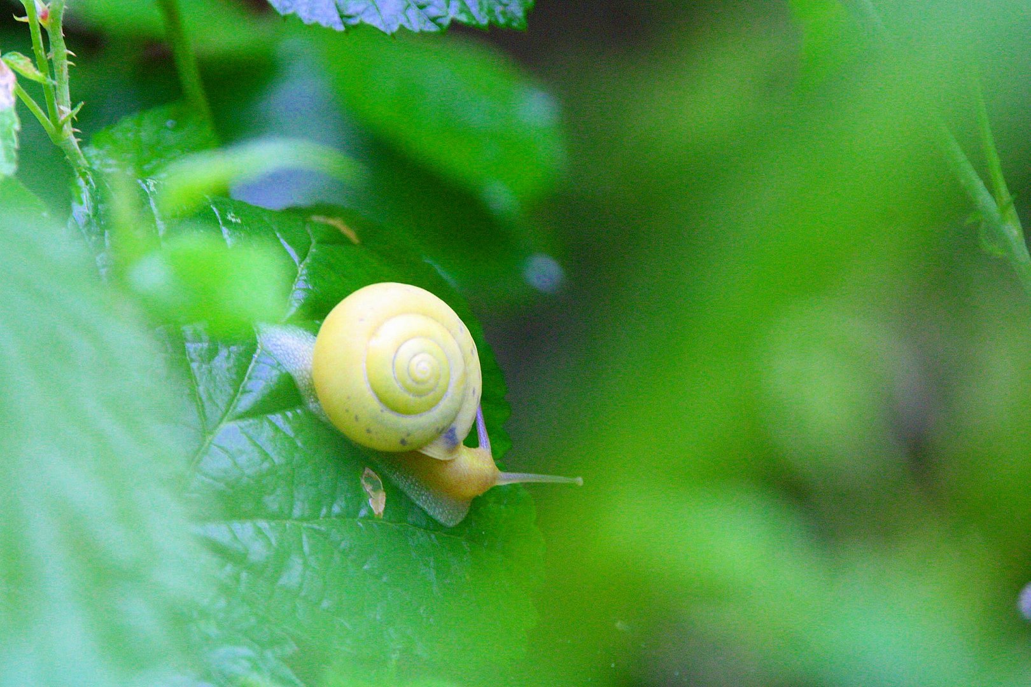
Out of the green leaf seen at (452,111) and the yellow snail shell, the one further from the camera is the green leaf.
The distance from the camera to point (336,443) is 4.6 inches.
The camera sees point (396,549) at a depth of 4.5 inches.
As far as I can tell, point (447,201) is 6.7 inches from the camera.
